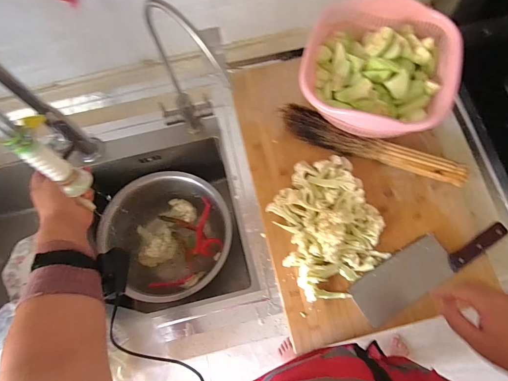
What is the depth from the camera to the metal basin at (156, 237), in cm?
74.9
